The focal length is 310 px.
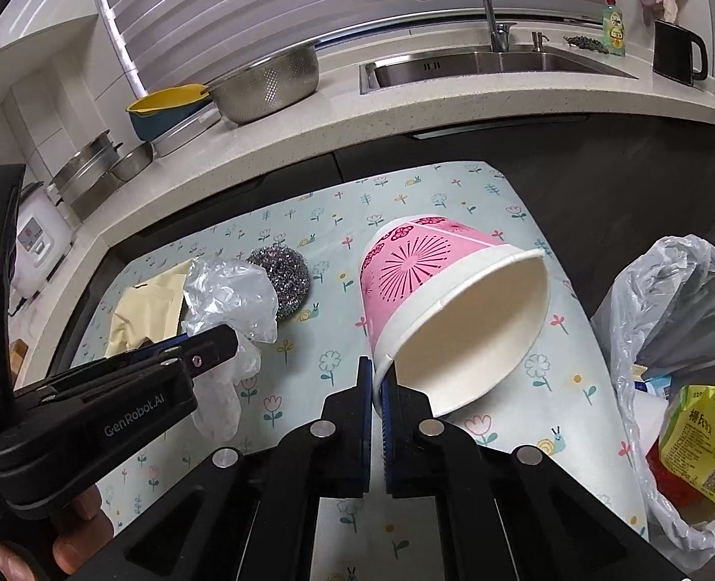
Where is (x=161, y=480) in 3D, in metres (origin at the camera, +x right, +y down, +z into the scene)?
(-0.162, 0.152, 0.183)

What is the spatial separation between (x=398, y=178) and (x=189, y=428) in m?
0.333

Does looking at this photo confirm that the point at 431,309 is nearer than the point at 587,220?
Yes

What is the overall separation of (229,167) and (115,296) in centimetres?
30.2

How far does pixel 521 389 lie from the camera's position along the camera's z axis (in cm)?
15.8

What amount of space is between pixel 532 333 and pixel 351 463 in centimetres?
10.9

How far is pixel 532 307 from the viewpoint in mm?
131

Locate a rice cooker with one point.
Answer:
[36, 233]

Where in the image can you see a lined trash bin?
(700, 355)

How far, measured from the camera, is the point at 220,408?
0.493 ft

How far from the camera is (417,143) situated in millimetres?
393

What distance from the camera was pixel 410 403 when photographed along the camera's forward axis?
93mm

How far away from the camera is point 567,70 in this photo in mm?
511

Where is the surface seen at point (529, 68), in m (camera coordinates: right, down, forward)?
(0.458, -0.613, 0.601)

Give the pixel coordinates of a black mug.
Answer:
(677,53)

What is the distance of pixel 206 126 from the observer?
70.8 cm

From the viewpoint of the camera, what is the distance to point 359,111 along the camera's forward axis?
372mm

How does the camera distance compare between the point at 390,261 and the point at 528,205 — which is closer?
the point at 390,261

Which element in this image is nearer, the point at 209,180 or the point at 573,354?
the point at 573,354

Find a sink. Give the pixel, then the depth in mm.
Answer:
[477, 64], 649 mm

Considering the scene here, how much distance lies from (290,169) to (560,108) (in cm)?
40.5
